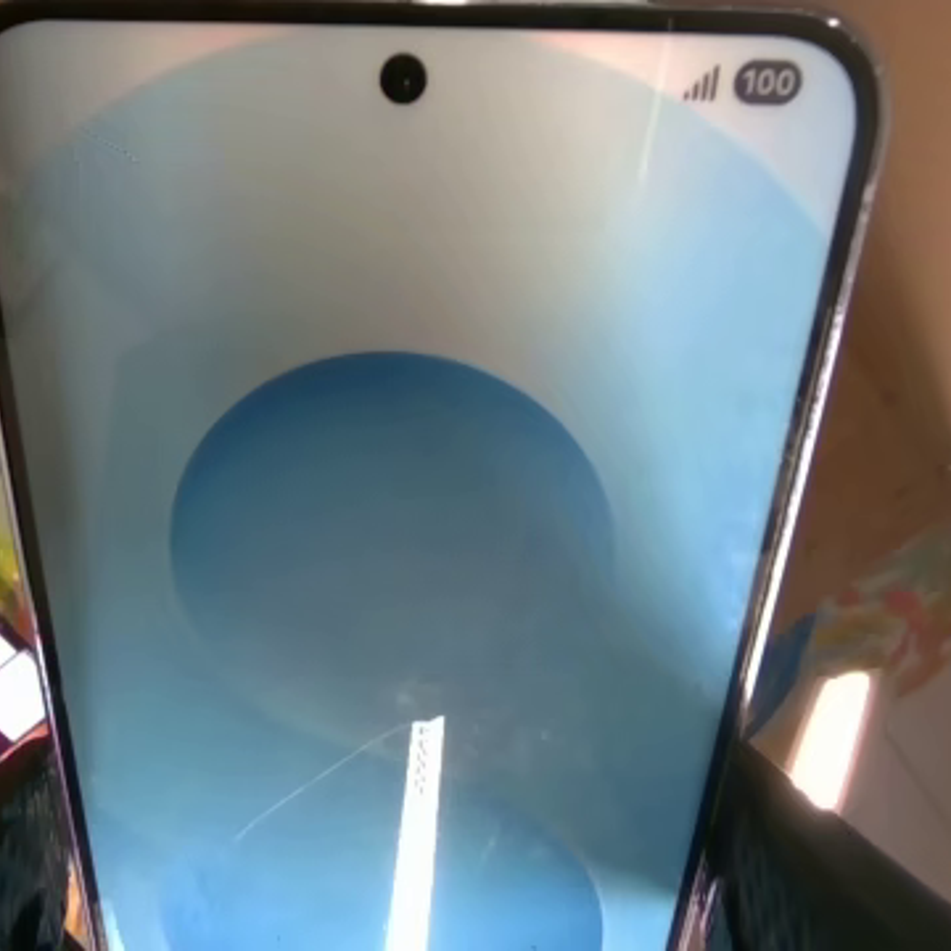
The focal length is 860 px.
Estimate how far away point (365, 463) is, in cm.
8.0
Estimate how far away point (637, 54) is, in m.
0.06
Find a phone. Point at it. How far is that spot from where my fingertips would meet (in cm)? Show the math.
Where the fingertips would meet: pixel (386, 780), depth ≈ 9.5 cm
Phone: pixel (413, 249), depth ≈ 7.2 cm
Ahead = object depth - fingertip depth = 7.2 - 9.5 = -2.3 cm
Right of the fingertips ≈ 0.2 cm
Down from the fingertips ≈ -5.3 cm
Total distance = √(ahead² + right² + down²) = √((-2.3)² + 0.2² + (-5.3)²) = 5.8 cm
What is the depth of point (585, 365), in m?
0.07
